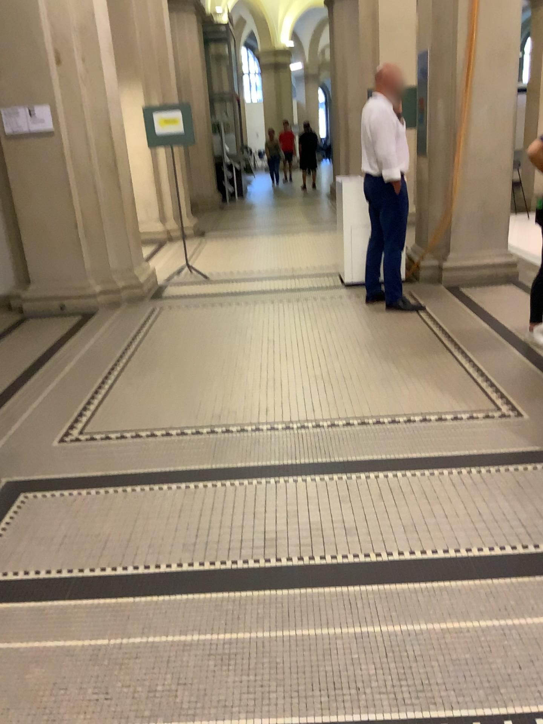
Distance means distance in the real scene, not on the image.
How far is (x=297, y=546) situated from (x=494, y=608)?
687mm

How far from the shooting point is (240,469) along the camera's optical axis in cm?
271

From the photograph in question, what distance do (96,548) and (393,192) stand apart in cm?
364

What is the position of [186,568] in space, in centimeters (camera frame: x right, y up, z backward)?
(-29, -75, -212)

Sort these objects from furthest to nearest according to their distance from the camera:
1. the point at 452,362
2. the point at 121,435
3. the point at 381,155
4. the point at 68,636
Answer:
the point at 381,155
the point at 452,362
the point at 121,435
the point at 68,636

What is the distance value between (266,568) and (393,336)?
2.42 meters

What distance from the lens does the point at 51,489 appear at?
2.66 metres

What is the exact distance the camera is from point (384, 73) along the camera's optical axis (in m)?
4.67

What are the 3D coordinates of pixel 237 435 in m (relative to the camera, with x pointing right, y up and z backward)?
(-0.16, -0.41, -3.03)

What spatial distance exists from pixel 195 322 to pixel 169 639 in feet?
10.4

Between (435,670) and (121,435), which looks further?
(121,435)

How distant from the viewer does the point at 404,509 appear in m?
2.35

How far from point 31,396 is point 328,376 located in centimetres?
181

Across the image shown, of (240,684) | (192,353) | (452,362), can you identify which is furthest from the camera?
(192,353)

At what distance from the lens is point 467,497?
2.39 meters

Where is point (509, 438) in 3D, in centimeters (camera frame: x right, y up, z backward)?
(111, -39, -280)

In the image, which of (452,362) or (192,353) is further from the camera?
(192,353)

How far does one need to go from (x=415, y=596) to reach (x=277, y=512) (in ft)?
2.16

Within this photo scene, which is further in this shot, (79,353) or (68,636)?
(79,353)

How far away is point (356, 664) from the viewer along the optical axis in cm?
170

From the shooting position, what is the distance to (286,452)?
283 centimetres

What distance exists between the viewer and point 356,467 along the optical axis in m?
2.66

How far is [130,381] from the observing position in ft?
12.3
